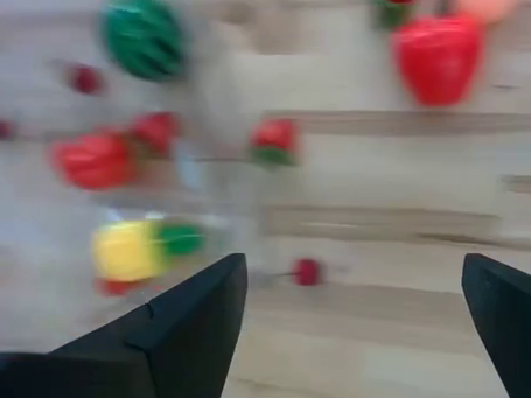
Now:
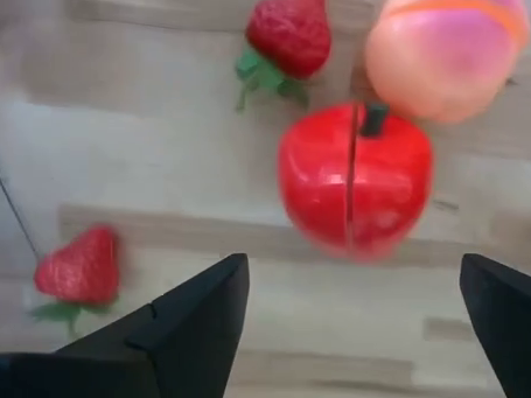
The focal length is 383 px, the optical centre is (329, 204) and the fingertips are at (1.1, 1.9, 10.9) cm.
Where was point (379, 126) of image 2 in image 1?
[448, 10]
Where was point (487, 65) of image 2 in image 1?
out of view
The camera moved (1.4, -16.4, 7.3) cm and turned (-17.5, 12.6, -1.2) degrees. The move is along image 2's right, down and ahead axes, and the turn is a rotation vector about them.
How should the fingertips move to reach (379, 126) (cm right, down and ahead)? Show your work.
Match in image 1: (448, 10)
Lens distortion: small
Corrected for the turn = (448, 10) rotated by (17.5, -12.6, 1.2) degrees = (383, -152)
Shift in y = -152 - 126 = -278 px
Pixels from centre = -152 - 204 = -356 px
Depth = (focal length * move down - pixels from centre * move ahead) / shift = (383 * (-16.4) - (-356) * 7.3) / (-278) = (-6281.2 - (-2598.8)) / (-278) = -3682.4 / (-278) = 13.2 cm
Right of the camera = (x - centre x) * depth / focal length = (379 - 329) * 13.2 / 383 = 1.7 cm
Down from the camera = (y - centre y) * depth / focal length = (126 - 204) * 13.2 / 383 = -2.7 cm
From the fingertips = (right, down, depth) - fingertips = (1.7, -2.7, 13.2) - (1.1, 1.9, 10.9) = (0.6, -4.6, 2.3) cm
Between the fingers? no
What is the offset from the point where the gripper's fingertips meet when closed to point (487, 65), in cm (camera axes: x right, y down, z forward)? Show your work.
Match in image 1: out of view, so can't triangulate
Depth by eye ~ 12.3 cm
Right of the camera = (x - centre x) * depth / focal length = (487 - 329) * 12.3 / 383 = 5.1 cm
Down from the camera = (y - centre y) * depth / focal length = (65 - 204) * 12.3 / 383 = -4.5 cm
From the fingertips = (right, down, depth) - fingertips = (5.1, -4.5, 12.3) - (1.1, 1.9, 10.9) = (4.0, -6.4, 1.4) cm
Between the fingers? no
